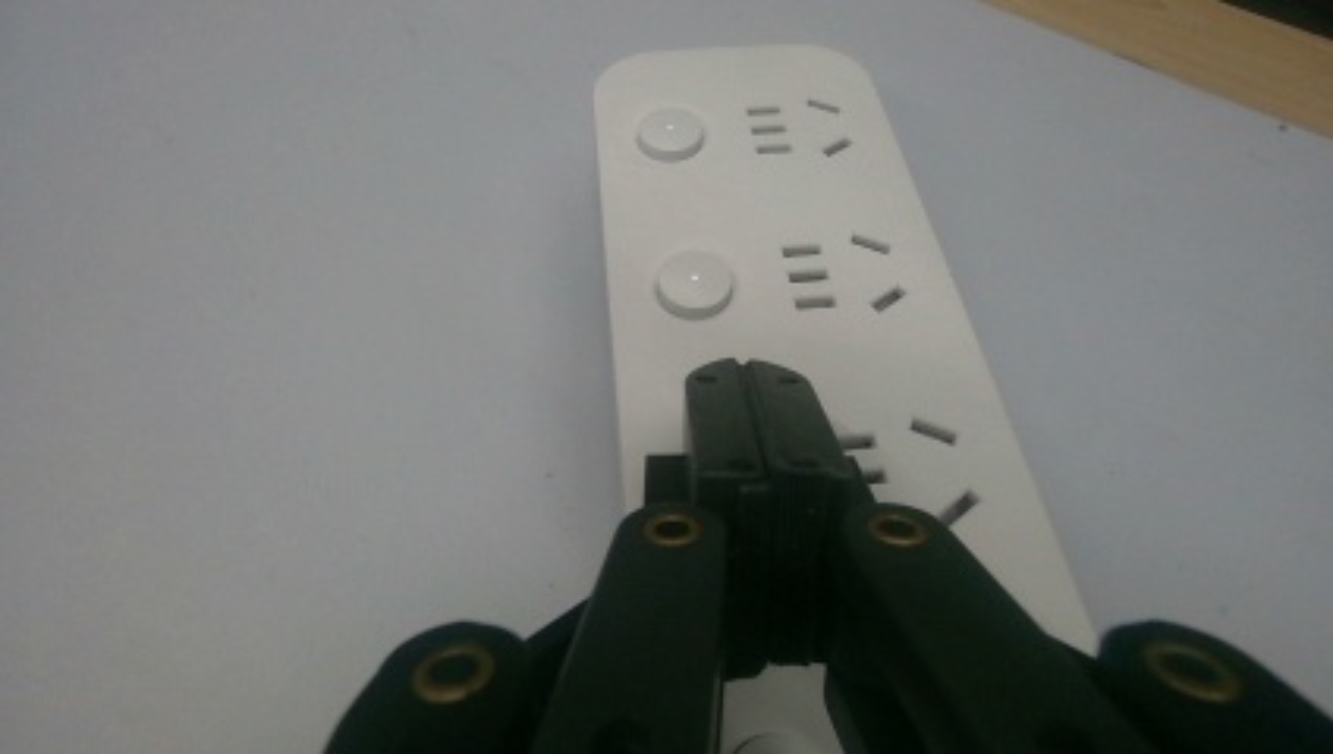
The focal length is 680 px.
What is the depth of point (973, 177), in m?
0.188
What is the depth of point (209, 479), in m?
0.139
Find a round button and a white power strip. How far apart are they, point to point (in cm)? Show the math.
Round button: at (668, 130), depth ≈ 14.4 cm
White power strip: at (774, 259), depth ≈ 13.0 cm
Gap across the image ≈ 3.6 cm
Depth gap = 14.4 - 13.0 = 1.4 cm
Straight-line distance = sqrt(gap across the image^2 + depth gap^2) = sqrt(3.6^2 + 1.4^2) = 3.9 cm
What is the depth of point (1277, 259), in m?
0.176
